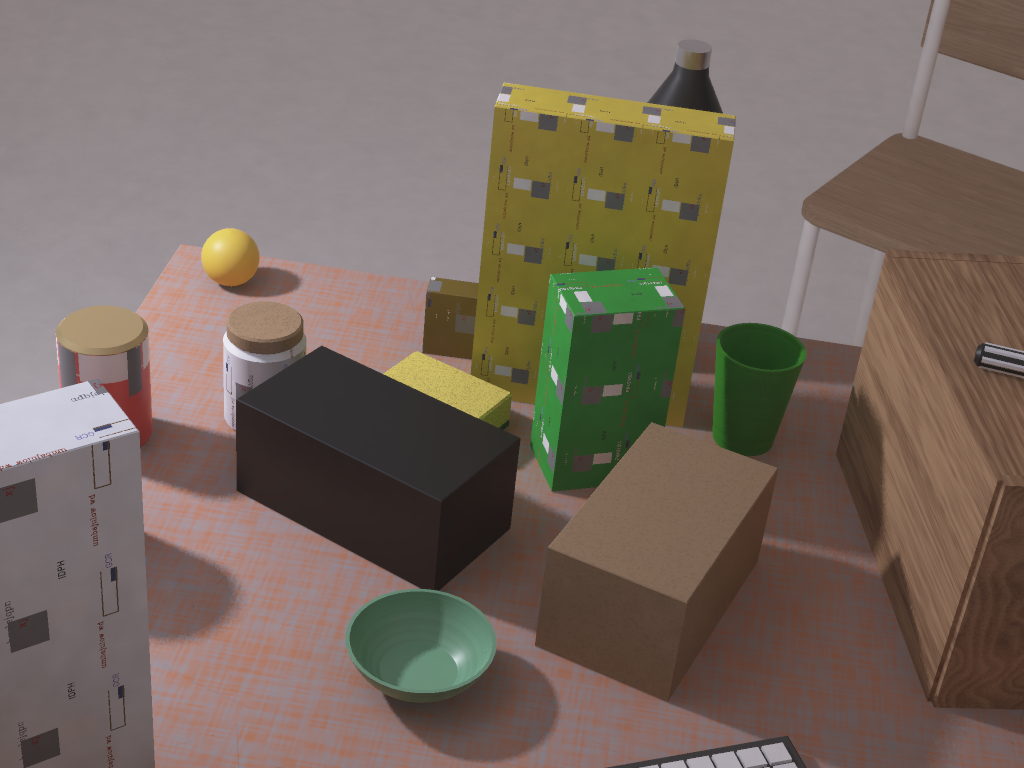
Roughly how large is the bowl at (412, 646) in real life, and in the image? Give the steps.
Physical size ~ 10.8 cm
Endpoints: (346, 646), (495, 646)
Size in pixels = 495 - 346 = 149 px
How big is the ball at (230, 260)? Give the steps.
Physical size ~ 5.5 cm
Endpoints: (230, 228), (230, 285)
Size in pixels = 285 - 228 = 57 px
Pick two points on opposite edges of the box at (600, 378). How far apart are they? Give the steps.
Physical size ~ 11.2 cm
Endpoints: (539, 371), (671, 387)
Size in pixels = sqrt((671 - 539)**2 + (387 - 371)**2) = 133 px
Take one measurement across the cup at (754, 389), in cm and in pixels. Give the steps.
Physical size ~ 6.8 cm
Endpoints: (715, 374), (788, 402)
Size in pixels = sqrt((788 - 715)**2 + (402 - 374)**2) = 78 px
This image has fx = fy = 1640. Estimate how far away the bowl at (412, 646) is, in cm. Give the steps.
Distance from the camera = focal length * physical size / size in pixels = 1640 * 10.8 / 149 = 118.9 cm
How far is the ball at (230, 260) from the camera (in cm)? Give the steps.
Distance from the camera = focal length * physical size / size in pixels = 1640 * 5.5 / 57 = 158.2 cm
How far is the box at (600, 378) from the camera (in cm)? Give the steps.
Distance from the camera = focal length * physical size / size in pixels = 1640 * 11.2 / 133 = 138.1 cm
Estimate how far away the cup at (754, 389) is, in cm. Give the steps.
Distance from the camera = focal length * physical size / size in pixels = 1640 * 6.8 / 78 = 143.0 cm
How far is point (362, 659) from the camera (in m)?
1.186
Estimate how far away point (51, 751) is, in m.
1.002
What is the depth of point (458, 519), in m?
1.258
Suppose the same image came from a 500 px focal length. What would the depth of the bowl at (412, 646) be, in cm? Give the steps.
Distance from the camera = focal length * physical size / size in pixels = 500 * 10.8 / 149 = 36.2 cm
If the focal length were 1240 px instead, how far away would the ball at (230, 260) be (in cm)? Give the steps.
Distance from the camera = focal length * physical size / size in pixels = 1240 * 5.5 / 57 = 119.6 cm
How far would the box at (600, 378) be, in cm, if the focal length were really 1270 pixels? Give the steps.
Distance from the camera = focal length * physical size / size in pixels = 1270 * 11.2 / 133 = 106.9 cm
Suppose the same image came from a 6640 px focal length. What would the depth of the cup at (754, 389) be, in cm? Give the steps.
Distance from the camera = focal length * physical size / size in pixels = 6640 * 6.8 / 78 = 578.9 cm
